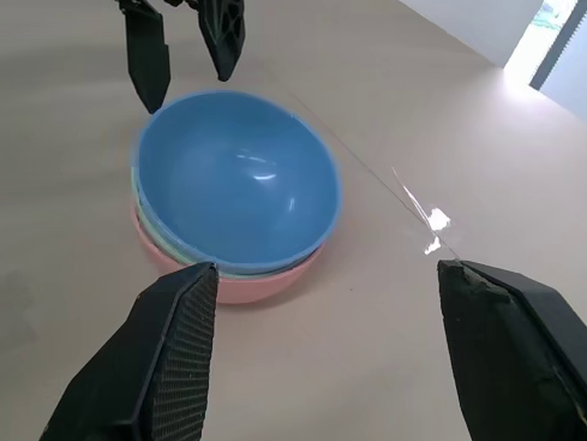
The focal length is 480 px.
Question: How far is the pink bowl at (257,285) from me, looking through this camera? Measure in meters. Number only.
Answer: 0.288

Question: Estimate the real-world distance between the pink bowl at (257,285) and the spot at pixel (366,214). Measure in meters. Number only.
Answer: 0.167

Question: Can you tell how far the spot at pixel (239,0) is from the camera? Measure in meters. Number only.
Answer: 0.283

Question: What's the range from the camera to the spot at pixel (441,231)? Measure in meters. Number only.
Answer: 0.428

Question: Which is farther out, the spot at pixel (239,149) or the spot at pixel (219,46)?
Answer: spot at pixel (239,149)

